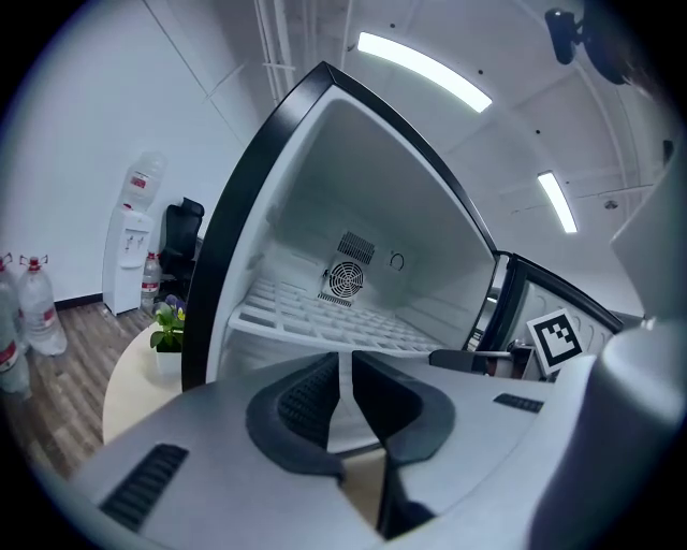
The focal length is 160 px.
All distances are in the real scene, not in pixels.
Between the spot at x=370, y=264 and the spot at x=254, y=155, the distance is 32.7 cm.
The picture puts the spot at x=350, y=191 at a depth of 25.2 cm.
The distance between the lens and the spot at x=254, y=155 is 8.0 cm.
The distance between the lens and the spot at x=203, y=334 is 8.8 cm.
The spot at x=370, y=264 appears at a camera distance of 38.0 cm.
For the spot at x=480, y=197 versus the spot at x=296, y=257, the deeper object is the spot at x=480, y=197.
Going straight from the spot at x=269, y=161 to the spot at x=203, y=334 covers 12.4 cm.
